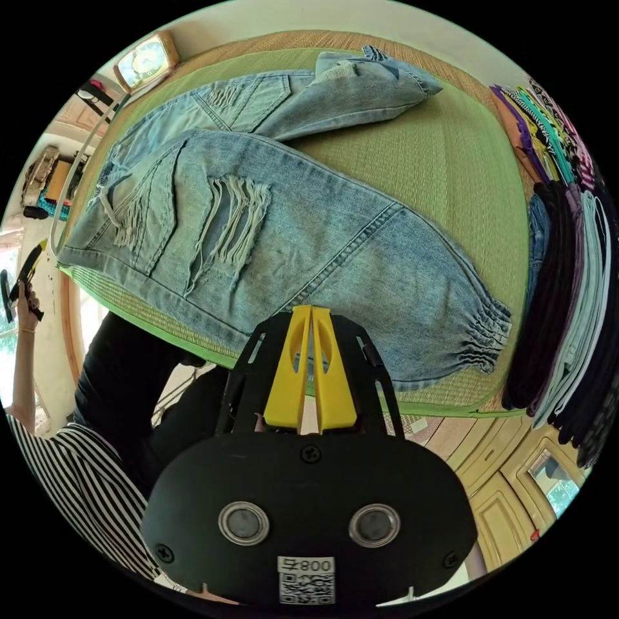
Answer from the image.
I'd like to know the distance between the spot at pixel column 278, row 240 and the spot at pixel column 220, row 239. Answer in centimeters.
5.4
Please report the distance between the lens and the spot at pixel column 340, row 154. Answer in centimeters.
12.4
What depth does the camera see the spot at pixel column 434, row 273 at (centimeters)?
13.1
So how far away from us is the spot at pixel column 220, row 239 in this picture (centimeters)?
14.0
